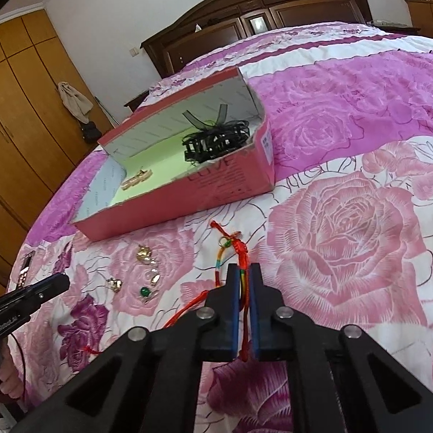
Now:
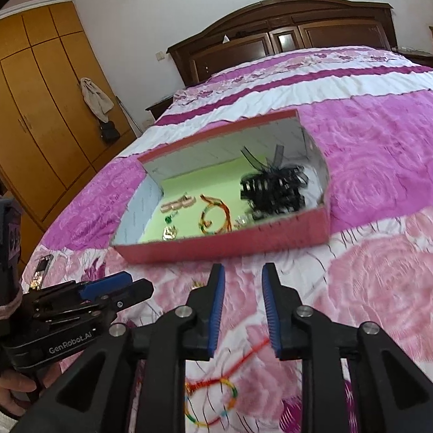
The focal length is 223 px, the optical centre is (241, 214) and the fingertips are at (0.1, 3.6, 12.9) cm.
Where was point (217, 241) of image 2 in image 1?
[154, 199]
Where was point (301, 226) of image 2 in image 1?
[234, 172]
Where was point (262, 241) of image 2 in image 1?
[199, 195]
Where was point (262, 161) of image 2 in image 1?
[208, 123]
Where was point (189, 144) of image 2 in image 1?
[142, 120]
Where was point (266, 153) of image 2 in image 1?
[213, 116]
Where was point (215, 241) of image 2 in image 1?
[153, 199]
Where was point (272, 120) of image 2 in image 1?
[215, 82]
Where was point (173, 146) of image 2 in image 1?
[128, 124]
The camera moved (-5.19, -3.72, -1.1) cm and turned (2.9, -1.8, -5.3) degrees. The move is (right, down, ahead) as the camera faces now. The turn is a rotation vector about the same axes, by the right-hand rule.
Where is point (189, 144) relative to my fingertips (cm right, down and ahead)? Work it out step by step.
In image 1: (142, 120)
Lens distortion: too large to triangulate
Estimated depth ≈ 32.0 cm
Right of the camera ≈ -8.0 cm
Down from the camera ≈ -10.5 cm
Offset = (right, down, depth) − fingertips = (-8.0, -10.5, 32.0) − (0.1, 3.6, 12.9) = (-8.1, -14.1, 19.1) cm
Between the fingers? no
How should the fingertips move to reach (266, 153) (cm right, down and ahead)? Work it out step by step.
In image 1: (213, 116)
Lens distortion: small
Corrected for the turn = (213, 116) rotated by (-2.9, 1.8, 5.3) degrees = (229, 128)
Shift in x = 229 − 266 = -37 px
Pixels from centre = 229 − 241 = -12 px
Depth = (focal length × move right − pixels from centre × move ahead) ÷ shift = (223 × (-5.19) − (-12) × (-1.1)) ÷ (-37) = (-1157.37 − 13.2) ÷ (-37) = -1170.57 ÷ (-37) = 31.6 cm
Right of the camera ≈ 3.6 cm
Down from the camera ≈ -8.9 cm
Offset = (right, down, depth) − fingertips = (3.6, -8.9, 31.6) − (0.1, 3.6, 12.9) = (3.5, -12.5, 18.7) cm
Between the fingers? no
